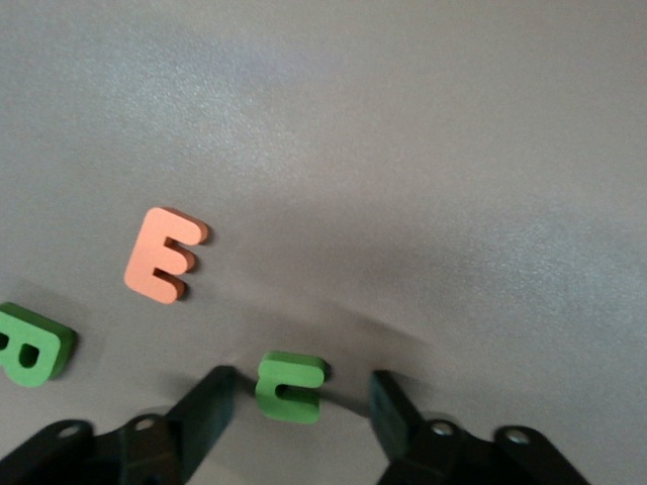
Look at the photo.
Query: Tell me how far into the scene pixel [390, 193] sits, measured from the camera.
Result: 5.5in
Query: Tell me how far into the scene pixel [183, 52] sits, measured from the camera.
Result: 5.3in
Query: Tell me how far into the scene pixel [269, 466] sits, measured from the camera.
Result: 6.2in
